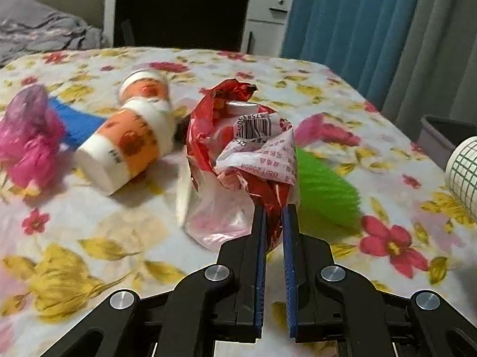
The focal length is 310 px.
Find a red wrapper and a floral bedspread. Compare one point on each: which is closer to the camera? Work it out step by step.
Red wrapper: pixel (241, 147), depth ≈ 13.5 cm
Floral bedspread: pixel (40, 251), depth ≈ 17.9 cm
Compare the depths: 13.5 < 17.9
Closer: red wrapper
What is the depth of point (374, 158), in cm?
41.5
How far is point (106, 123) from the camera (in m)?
0.254
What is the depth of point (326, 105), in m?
0.550
